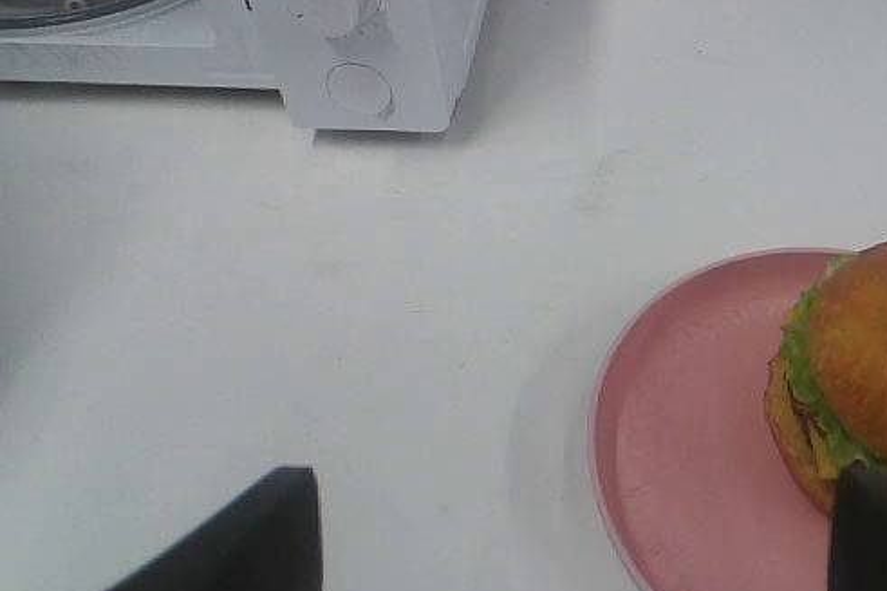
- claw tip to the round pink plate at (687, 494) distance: 0.27 m
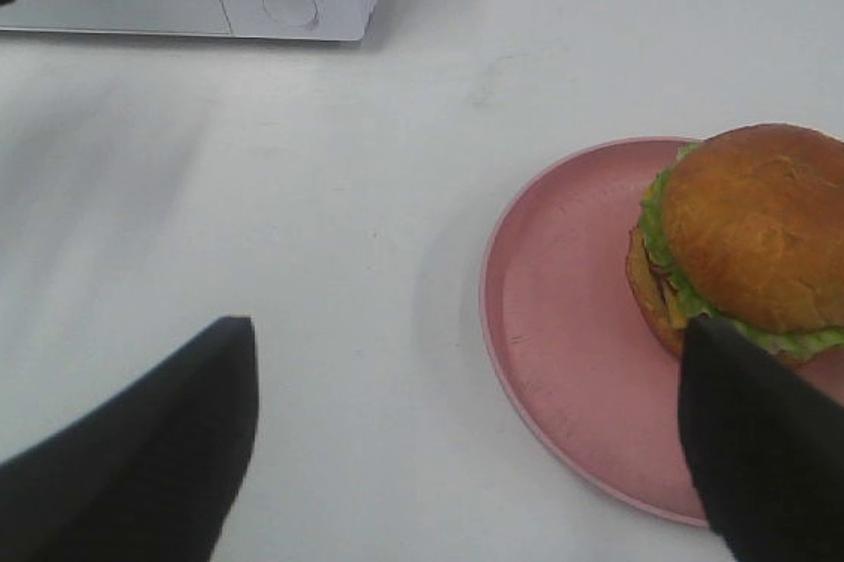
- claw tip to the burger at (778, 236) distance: 0.23 m
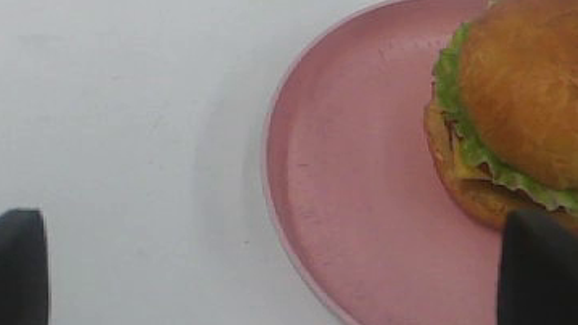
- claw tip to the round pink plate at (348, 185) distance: 0.29 m
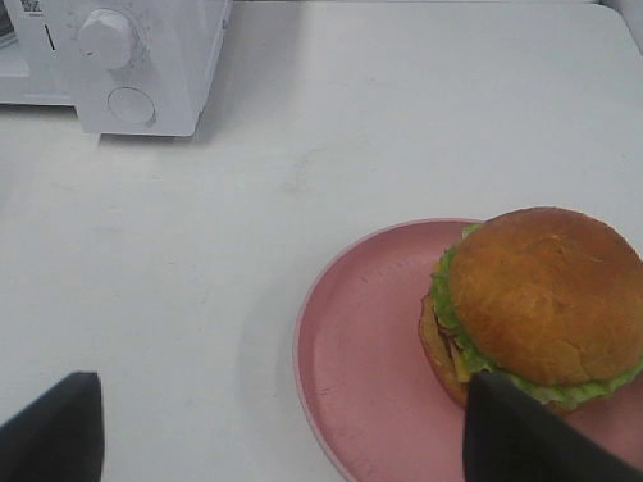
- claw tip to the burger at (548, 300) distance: 0.23 m
